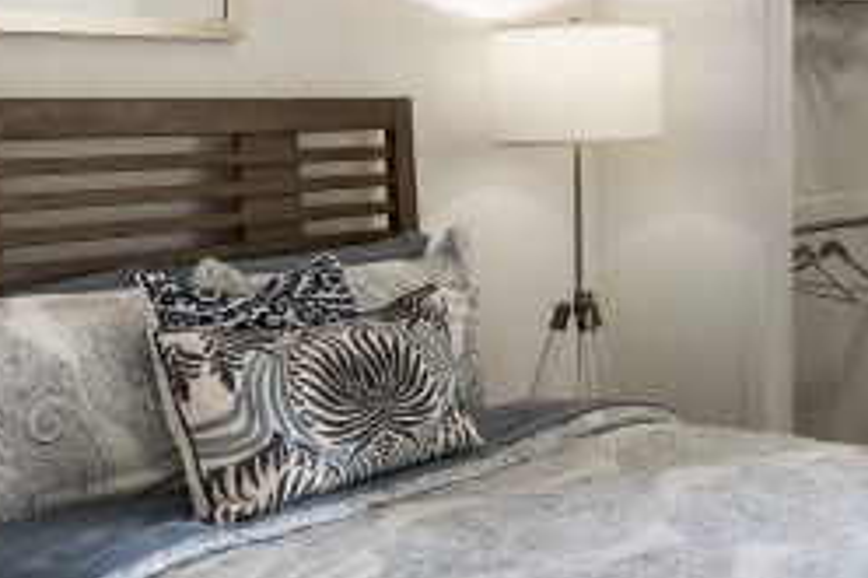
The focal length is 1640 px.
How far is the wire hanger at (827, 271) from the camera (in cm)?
525.8
